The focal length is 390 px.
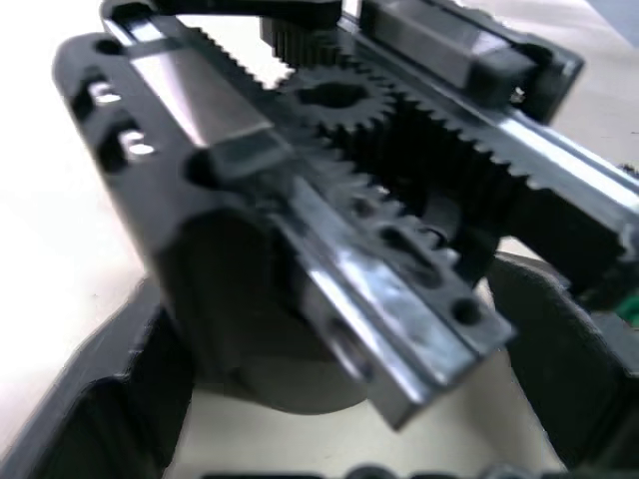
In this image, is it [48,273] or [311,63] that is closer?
[311,63]

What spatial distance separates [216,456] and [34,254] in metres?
0.072

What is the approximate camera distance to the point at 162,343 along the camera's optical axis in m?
0.067

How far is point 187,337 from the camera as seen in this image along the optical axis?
0.062 meters

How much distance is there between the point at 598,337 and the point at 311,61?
68mm

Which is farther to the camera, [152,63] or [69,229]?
[69,229]

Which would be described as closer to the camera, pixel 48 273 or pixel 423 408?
pixel 423 408

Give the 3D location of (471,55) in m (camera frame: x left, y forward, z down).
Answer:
(-0.024, 0.060, -0.028)

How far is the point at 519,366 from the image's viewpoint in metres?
0.081

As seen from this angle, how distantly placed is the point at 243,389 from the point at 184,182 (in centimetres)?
5.5

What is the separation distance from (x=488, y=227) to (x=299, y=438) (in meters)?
0.057

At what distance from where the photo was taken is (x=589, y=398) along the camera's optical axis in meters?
0.063

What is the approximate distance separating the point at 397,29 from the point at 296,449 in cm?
8.1

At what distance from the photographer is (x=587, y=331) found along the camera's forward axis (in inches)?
2.51

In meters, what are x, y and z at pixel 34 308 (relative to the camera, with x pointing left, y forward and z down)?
(0.068, 0.093, 0.018)

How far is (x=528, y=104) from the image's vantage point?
0.208ft

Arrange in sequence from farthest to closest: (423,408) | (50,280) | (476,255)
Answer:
(50,280), (476,255), (423,408)

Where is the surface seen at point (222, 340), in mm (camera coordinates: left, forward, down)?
(16, 63, 17)

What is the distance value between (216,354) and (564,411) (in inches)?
2.43

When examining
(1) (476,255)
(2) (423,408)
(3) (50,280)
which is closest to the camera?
(2) (423,408)

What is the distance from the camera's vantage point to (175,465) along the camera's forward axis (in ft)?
0.249

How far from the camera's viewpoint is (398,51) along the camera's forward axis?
67mm

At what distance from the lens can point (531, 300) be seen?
7.8 centimetres
